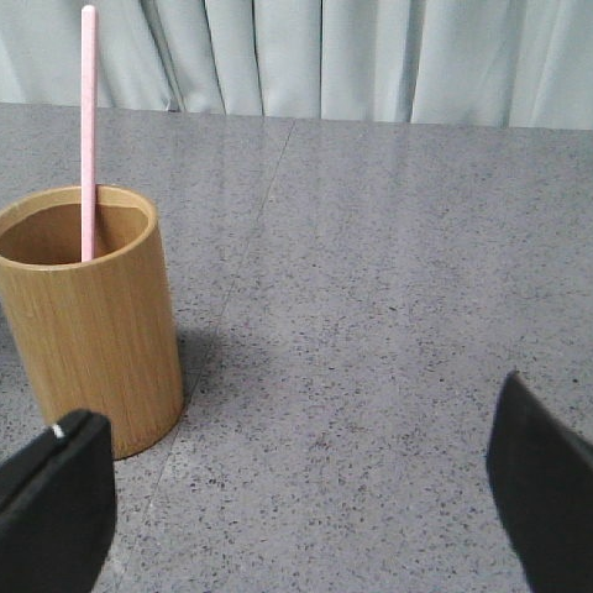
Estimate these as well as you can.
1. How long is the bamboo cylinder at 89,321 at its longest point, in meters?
0.149 m
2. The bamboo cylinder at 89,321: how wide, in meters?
0.076 m
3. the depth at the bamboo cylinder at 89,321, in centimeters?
28.3 cm
